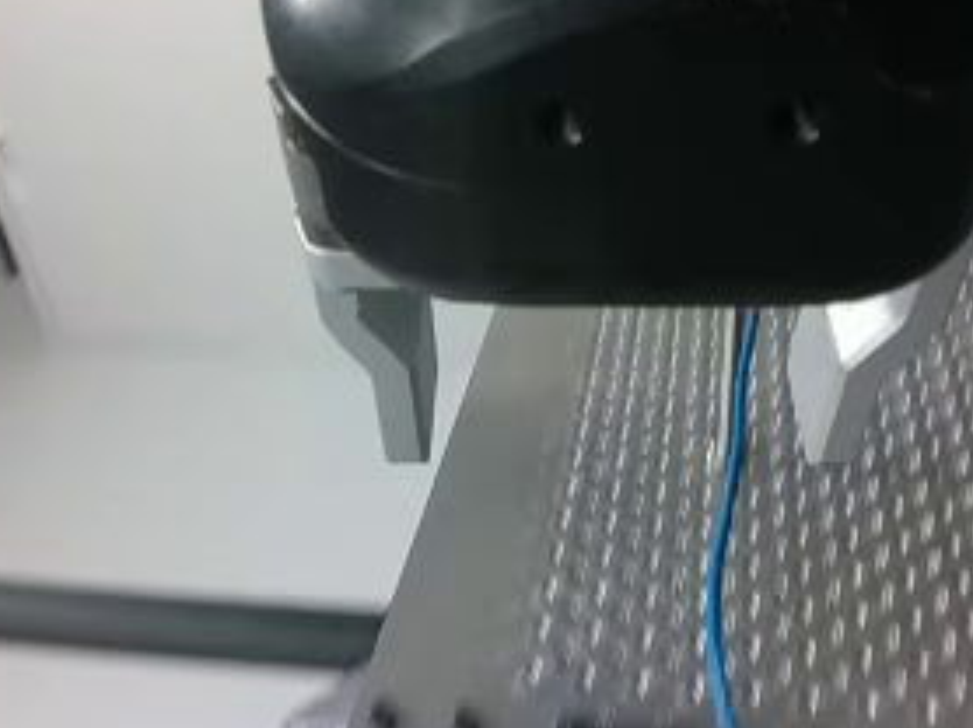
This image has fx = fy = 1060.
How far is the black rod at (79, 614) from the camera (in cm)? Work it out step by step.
True span ≈ 2.4 cm
Edge pixels: (77, 645), (82, 589)
Span in the image = √((82 − 77)² + (645 − 589)²) = 56 px
Depth = focal length × true span / span in the image = 1060 × 2.4 / 56 = 45.4 cm
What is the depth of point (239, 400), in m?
1.719
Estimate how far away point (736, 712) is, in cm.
37.6
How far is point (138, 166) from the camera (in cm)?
162.0
